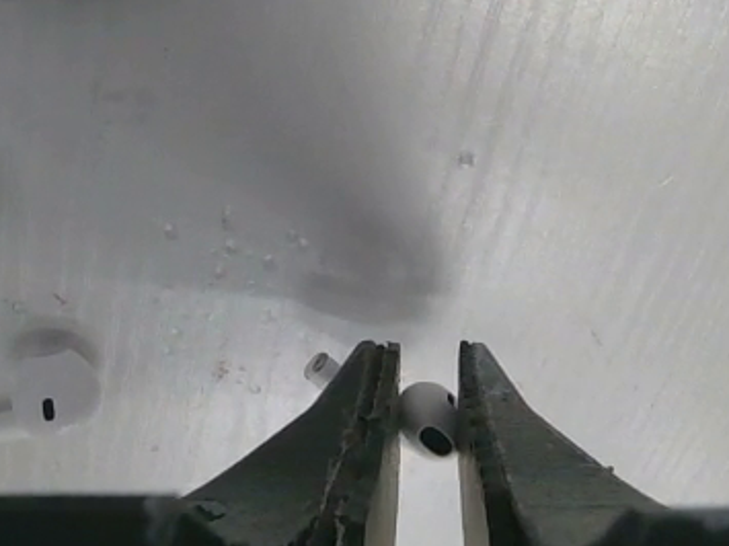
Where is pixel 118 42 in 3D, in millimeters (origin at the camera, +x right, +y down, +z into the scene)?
(-38, -36, 127)

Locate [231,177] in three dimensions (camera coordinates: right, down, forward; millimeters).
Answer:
(-23, -17, 142)

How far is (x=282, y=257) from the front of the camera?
15.2 centimetres

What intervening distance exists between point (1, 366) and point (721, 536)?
152 mm

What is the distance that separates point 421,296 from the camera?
160 mm

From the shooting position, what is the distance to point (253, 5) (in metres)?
0.126

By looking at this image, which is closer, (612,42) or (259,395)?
(612,42)

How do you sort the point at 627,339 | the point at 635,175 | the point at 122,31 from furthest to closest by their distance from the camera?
1. the point at 627,339
2. the point at 635,175
3. the point at 122,31

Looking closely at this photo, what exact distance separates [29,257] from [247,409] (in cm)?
5.3

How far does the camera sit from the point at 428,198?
14.8cm

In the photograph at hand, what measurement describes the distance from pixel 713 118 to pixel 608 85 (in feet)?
0.076

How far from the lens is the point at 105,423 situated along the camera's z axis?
16.9 centimetres

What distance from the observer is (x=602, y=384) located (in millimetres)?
180

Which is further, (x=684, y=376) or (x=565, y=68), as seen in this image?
(x=684, y=376)

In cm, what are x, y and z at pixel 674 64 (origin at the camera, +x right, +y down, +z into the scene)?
(5.5, -3.7, 13.9)

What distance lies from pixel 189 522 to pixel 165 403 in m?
0.132

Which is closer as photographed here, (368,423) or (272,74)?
(368,423)

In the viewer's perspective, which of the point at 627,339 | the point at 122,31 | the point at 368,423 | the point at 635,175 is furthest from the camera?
the point at 627,339

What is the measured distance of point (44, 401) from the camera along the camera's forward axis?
152mm

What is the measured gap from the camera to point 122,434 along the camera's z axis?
17.1cm

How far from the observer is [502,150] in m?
0.144

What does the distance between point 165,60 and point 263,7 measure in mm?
18
